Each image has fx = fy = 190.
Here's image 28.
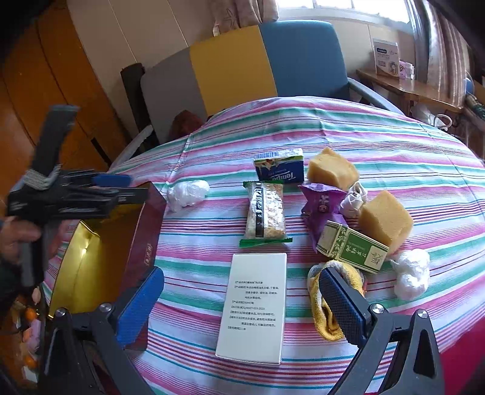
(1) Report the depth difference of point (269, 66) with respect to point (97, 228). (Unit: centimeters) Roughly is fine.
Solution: 30 cm
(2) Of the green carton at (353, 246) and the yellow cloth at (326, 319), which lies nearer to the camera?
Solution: the yellow cloth
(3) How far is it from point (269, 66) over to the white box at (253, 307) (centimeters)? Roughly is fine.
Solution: 94 cm
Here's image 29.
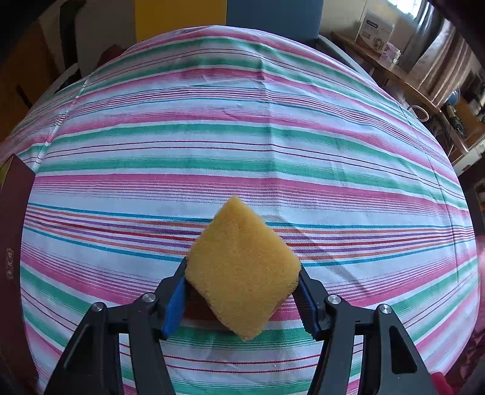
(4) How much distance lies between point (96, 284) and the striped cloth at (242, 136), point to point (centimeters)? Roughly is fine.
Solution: 19 cm
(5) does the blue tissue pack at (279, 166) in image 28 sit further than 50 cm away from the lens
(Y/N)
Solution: N
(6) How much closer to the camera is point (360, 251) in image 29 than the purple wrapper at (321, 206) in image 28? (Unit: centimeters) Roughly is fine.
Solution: 7 cm
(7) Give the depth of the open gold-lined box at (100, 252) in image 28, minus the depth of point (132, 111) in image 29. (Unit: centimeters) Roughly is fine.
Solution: 14 cm
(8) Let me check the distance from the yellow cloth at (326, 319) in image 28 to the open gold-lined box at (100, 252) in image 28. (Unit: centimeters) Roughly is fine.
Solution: 43 cm
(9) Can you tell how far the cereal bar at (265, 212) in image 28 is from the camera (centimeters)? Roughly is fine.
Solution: 23 cm
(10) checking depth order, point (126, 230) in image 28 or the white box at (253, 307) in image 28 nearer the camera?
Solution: the white box at (253, 307) in image 28
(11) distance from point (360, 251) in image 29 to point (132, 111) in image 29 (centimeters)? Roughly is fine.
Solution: 29 cm
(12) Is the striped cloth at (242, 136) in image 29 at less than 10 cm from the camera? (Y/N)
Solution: N
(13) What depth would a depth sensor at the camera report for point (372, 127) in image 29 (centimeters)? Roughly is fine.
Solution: 20 cm
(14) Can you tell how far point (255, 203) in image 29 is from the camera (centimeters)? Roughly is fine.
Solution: 15 cm
